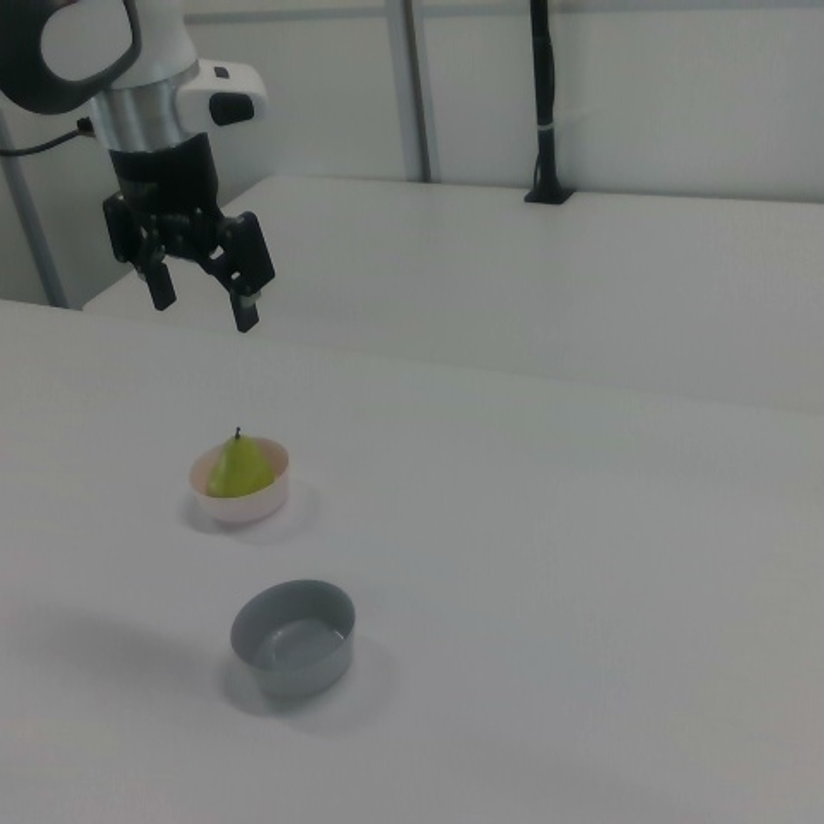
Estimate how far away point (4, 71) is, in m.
0.637
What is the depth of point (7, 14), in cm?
62.5
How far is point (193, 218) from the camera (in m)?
0.815
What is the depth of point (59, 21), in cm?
63.8
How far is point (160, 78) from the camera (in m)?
0.738
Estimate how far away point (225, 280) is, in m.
0.837
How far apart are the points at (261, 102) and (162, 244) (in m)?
0.155
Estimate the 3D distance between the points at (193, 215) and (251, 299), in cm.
8.5
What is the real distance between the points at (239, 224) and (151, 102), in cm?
11.2
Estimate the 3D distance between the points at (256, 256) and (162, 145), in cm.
11.3
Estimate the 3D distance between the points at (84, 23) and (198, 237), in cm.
20.6
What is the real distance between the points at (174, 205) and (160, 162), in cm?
3.5
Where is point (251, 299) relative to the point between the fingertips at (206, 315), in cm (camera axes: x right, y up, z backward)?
4.4, 0.9, 4.1
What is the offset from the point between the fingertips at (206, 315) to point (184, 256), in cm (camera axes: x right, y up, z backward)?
-0.9, 4.3, 4.9
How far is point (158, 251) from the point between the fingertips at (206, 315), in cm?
6.7
